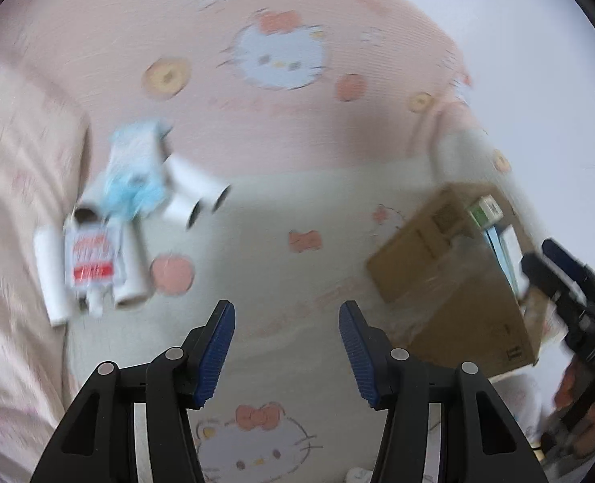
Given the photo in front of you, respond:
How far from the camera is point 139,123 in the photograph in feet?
0.952

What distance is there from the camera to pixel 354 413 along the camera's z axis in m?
0.262

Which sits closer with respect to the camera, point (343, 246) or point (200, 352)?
point (200, 352)

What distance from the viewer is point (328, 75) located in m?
0.404

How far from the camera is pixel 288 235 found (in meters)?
0.376

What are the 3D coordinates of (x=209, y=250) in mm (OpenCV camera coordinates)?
(-117, 12, 314)

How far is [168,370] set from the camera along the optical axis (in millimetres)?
63

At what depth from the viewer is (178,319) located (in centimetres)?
25.2

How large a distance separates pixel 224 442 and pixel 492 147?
2.392 ft

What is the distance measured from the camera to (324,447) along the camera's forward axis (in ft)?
0.738

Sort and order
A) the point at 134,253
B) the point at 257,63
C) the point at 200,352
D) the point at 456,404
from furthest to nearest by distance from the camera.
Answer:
the point at 257,63 > the point at 134,253 > the point at 200,352 > the point at 456,404

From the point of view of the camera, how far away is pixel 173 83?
28.7cm

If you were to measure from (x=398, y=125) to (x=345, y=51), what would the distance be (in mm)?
246

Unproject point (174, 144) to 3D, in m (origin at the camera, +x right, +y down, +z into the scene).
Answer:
(-0.193, -0.154, 0.338)

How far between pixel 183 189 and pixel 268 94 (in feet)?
0.746

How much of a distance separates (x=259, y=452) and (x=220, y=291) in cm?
20.4

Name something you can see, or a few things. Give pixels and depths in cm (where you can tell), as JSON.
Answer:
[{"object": "red-labelled packet", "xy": [92, 255], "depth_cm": 20.6}, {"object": "cushion", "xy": [21, 144]}, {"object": "blue-white tissue pack", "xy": [136, 168], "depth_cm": 23.7}, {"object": "cardboard box", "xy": [453, 297]}]

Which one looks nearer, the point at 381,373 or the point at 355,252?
the point at 381,373
